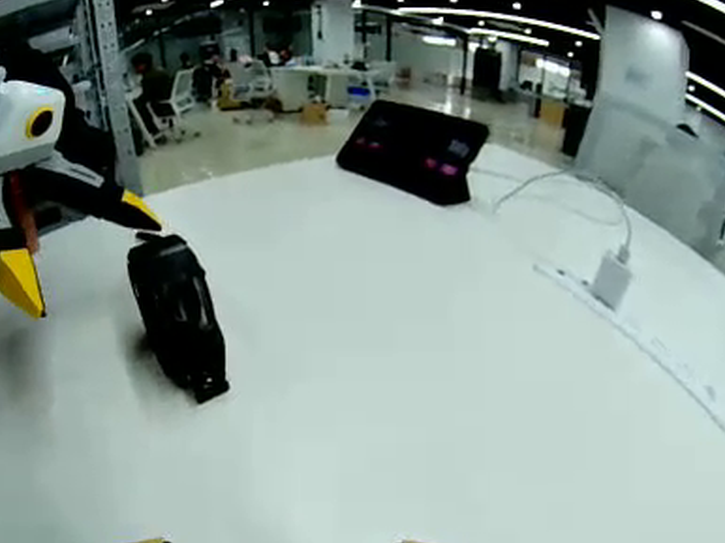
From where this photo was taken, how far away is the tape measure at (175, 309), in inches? approx. 9in
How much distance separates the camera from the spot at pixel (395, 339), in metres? approx. 0.29m
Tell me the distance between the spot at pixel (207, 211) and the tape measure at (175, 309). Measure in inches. approx. 11in
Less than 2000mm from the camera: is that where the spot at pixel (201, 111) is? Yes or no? no
